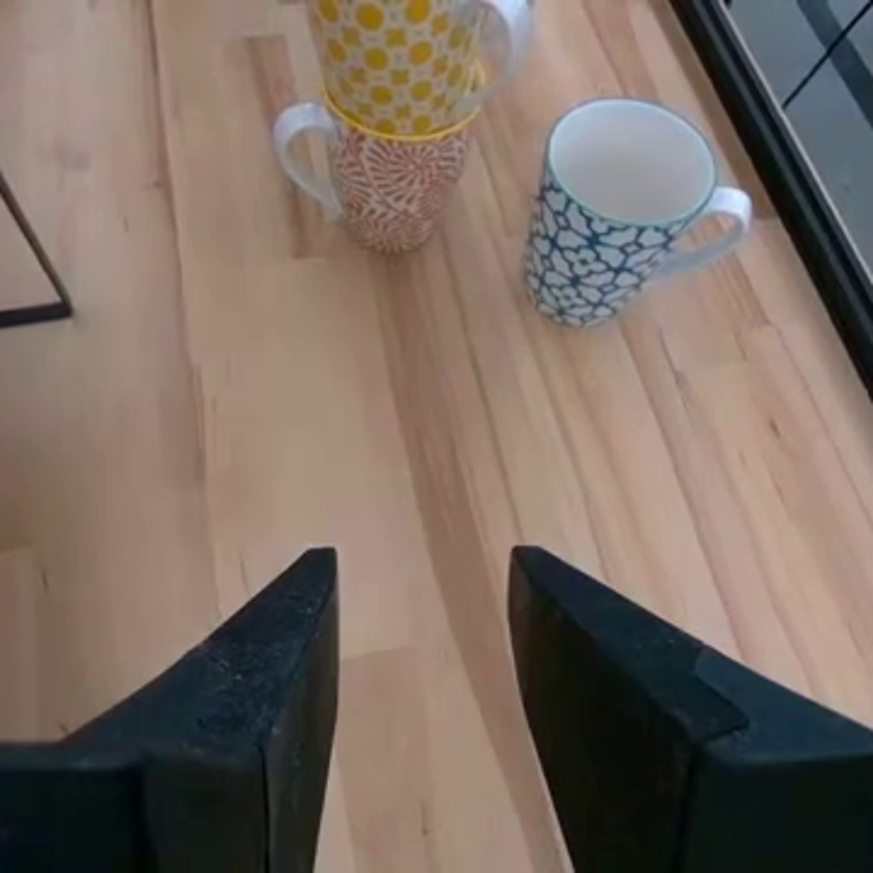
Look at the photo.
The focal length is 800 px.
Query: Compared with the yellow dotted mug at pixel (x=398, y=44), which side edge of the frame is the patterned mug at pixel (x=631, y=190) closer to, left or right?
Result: right
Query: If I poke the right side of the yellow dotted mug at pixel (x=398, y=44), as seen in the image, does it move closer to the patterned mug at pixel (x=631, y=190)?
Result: no
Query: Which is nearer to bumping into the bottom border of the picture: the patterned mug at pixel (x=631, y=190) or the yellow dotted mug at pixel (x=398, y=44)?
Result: the patterned mug
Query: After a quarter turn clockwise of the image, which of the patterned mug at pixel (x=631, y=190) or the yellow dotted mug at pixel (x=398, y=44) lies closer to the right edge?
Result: the yellow dotted mug
